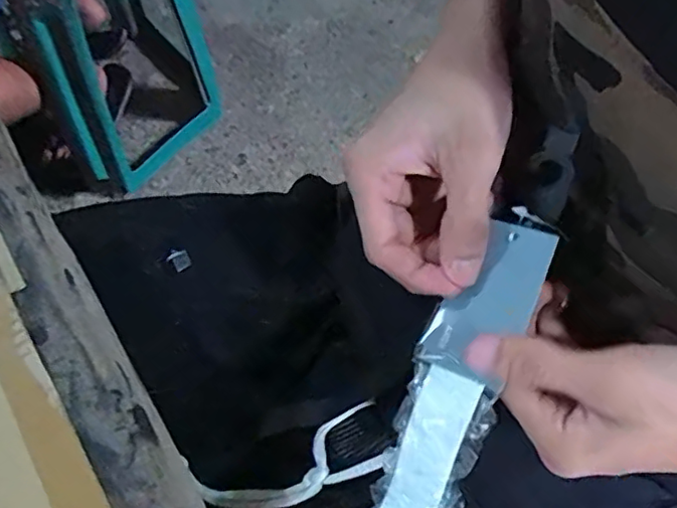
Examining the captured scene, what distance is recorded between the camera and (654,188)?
0.243 m

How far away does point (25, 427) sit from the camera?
335 mm

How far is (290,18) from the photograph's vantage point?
1.564 m

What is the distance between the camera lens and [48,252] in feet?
1.267

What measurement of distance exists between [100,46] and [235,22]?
14.67 inches

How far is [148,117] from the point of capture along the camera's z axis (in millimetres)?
1369

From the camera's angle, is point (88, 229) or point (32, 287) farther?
point (88, 229)

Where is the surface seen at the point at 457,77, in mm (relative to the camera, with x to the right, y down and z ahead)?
(53, -78, 274)

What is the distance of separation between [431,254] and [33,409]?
237 mm

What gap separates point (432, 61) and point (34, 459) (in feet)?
0.974

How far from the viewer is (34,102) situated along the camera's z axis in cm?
102.2

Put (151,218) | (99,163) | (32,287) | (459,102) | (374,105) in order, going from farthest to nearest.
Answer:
(374,105) > (99,163) > (151,218) > (32,287) > (459,102)

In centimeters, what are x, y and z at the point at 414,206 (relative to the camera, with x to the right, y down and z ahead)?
(3.8, -2.3, 30.4)

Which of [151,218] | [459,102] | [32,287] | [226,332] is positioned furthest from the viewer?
[151,218]

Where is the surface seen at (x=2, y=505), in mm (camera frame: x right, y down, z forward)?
(-180, 135, 317)

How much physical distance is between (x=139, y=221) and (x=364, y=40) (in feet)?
3.772

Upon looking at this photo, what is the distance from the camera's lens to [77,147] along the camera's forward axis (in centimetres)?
120.9

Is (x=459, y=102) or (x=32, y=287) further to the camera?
(x=32, y=287)

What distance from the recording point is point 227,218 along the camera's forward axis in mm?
474

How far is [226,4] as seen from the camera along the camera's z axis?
61.87 inches

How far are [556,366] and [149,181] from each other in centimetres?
116.4

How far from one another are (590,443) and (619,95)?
0.135 m
